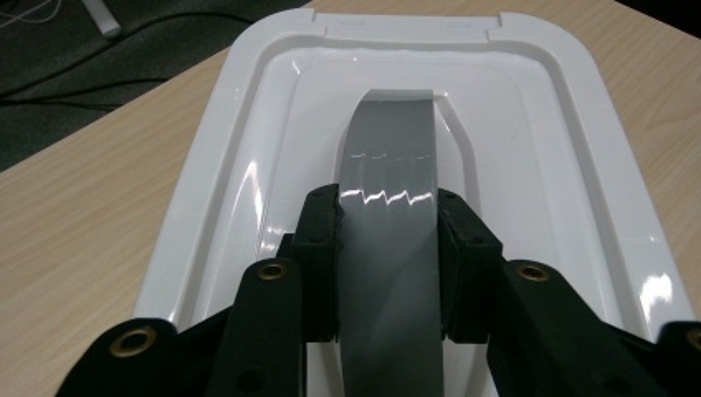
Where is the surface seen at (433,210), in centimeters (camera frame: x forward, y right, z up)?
(9.1, 2.2, -0.3)

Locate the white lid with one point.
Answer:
(248, 156)

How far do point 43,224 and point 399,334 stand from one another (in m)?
0.318

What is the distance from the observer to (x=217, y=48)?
1.342 metres

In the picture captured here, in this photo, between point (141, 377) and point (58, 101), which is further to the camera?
point (58, 101)

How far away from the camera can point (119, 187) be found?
0.292m

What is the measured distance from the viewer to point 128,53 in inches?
52.78

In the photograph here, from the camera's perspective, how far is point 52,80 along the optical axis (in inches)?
50.55

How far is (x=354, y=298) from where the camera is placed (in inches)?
3.39

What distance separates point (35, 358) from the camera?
231mm

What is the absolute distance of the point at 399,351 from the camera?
84 millimetres

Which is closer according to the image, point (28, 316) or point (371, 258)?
point (371, 258)

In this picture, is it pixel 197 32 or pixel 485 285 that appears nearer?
pixel 485 285

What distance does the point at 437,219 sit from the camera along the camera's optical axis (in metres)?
0.091

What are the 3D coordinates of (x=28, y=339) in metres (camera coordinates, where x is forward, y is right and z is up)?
(0.236, -0.212, -0.094)

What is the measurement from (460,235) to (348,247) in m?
0.027

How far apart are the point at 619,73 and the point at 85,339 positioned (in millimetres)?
494
